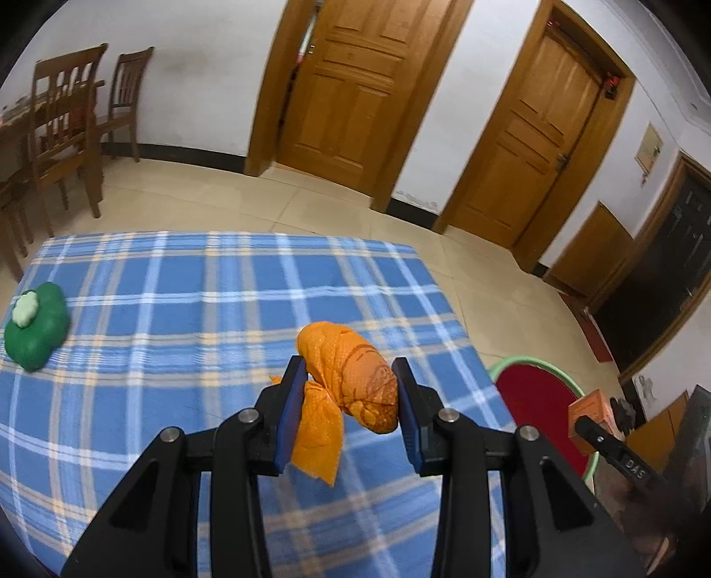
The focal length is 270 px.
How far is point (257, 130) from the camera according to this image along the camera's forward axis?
1417 mm

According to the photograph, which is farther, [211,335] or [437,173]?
[437,173]

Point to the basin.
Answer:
[533, 400]

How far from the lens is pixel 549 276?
1933mm

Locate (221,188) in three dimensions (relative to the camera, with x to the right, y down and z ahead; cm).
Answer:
(-78.3, -63.1, 142.1)

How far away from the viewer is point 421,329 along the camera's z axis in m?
0.288

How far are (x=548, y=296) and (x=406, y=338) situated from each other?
2.153 meters

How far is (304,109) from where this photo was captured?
1.560 m

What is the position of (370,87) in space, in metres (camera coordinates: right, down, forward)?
(0.117, -1.322, 1.388)

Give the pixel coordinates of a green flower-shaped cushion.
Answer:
(36, 325)

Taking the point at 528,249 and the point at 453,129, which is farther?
the point at 528,249

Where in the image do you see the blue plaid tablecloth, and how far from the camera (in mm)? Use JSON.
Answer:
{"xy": [178, 311], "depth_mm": 211}

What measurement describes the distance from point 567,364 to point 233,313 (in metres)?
1.821

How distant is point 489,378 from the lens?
0.866ft

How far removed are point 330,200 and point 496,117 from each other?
1.190 metres

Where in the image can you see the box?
(591, 409)

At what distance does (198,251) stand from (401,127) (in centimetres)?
165.3

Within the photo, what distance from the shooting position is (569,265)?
1.816 metres

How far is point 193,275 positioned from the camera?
24.4 centimetres

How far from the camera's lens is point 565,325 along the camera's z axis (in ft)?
5.201

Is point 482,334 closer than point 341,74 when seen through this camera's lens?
Yes
